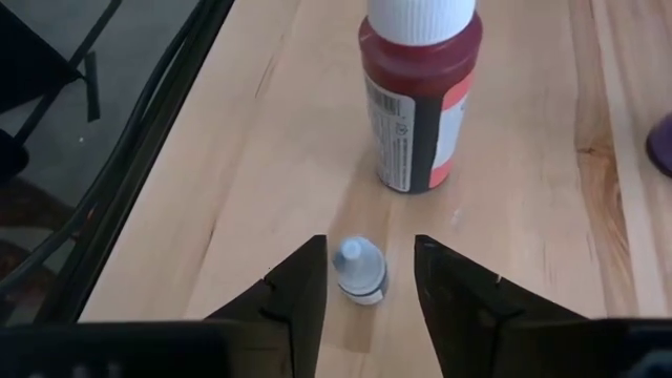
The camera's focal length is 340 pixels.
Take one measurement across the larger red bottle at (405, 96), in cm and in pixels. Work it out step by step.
Physical size ≈ 3.0 cm
Endpoints: (368, 96), (466, 96)
Size in the image = 466 − 368 = 98 px
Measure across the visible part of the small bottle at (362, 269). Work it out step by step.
Physical size ≈ 1.7 cm
Endpoints: (338, 276), (386, 264)
Size in the image = √((386 − 338)² + (276 − 264)²) = 49 px
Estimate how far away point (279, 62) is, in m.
0.213
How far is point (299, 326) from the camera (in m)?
0.067
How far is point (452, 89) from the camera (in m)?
0.098
